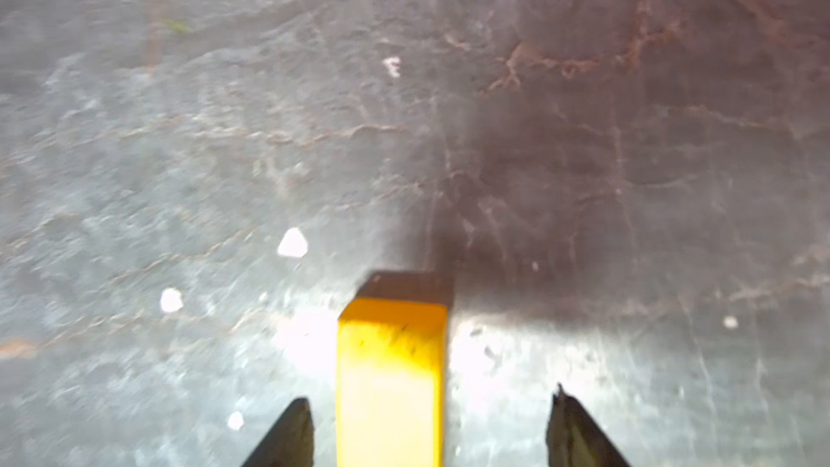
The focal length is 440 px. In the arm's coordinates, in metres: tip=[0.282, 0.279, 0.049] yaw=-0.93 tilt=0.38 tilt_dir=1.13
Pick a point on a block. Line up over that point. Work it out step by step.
Block: at (391, 439)
Going straight down, the gripper lands at: (449, 360)
Offset right in the image ≈ -0.015 m
Offset up in the image ≈ -0.022 m
Image right, in the arm's axes = (cos(yaw), sin(yaw)) = (cos(-0.93), sin(-0.93)) = (0.598, -0.802)
Image up, in the arm's axes = (-sin(yaw), cos(yaw)) = (0.802, 0.598)
Move = offset right * image right + offset up * image up = -0.015 * (0.598, -0.802) + (-0.022) * (0.802, 0.598) = (-0.027, -0.001) m
Target = tip + move = (0.282, 0.279) + (-0.027, -0.001) = (0.255, 0.278) m
Length of the move = sqrt((-0.027)^2 + (-0.001)^2) = 0.027 m
Lined up before the move (within 0.02 m)? 0.027 >= 0.02, so no
